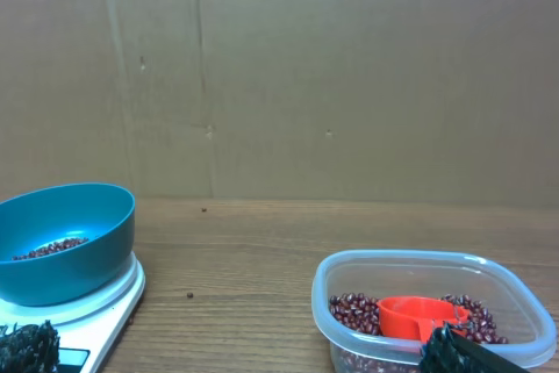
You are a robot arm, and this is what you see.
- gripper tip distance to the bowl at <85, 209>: 409 mm
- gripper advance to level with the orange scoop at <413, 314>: 171 mm
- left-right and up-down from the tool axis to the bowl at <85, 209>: left by 193 mm and down by 120 mm
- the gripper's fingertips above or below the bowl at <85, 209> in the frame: below
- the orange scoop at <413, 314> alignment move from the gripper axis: right by 137 mm and down by 134 mm
